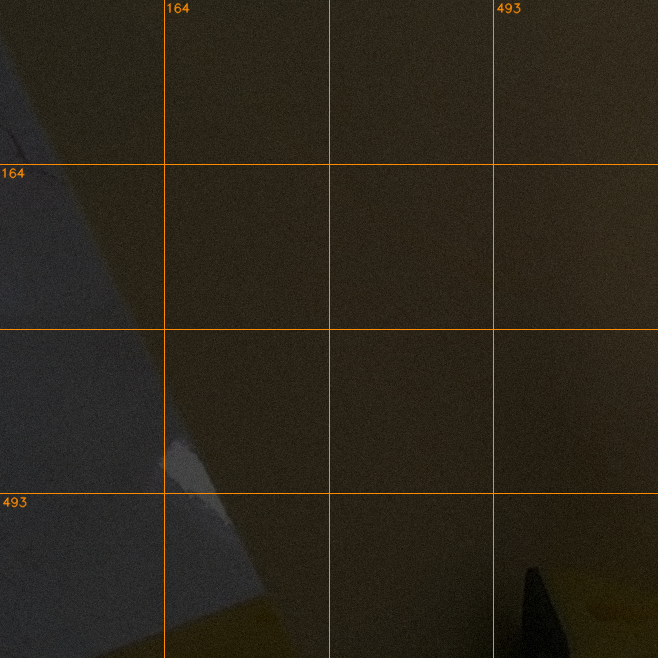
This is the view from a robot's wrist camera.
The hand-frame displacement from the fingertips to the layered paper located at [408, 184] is 1 cm to the left, 4 cm up and 3 cm forward.
